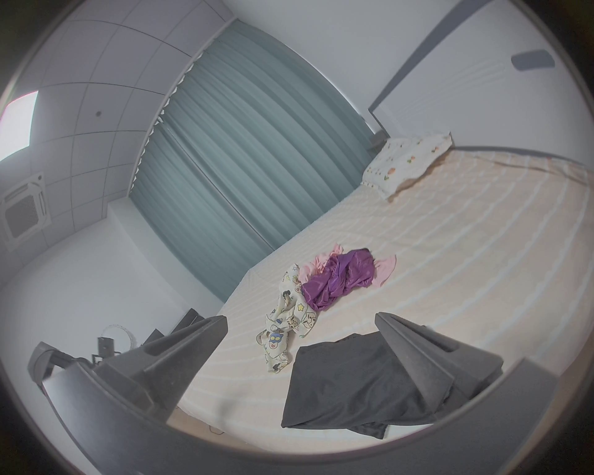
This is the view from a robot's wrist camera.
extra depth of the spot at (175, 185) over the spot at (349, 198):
67.6 centimeters
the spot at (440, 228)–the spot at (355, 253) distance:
25.8 centimeters
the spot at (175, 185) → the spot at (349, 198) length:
226.2 centimeters
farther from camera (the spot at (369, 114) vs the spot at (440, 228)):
the spot at (369, 114)
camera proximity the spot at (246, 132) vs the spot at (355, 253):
the spot at (355, 253)
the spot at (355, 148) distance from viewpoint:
142.9 centimeters
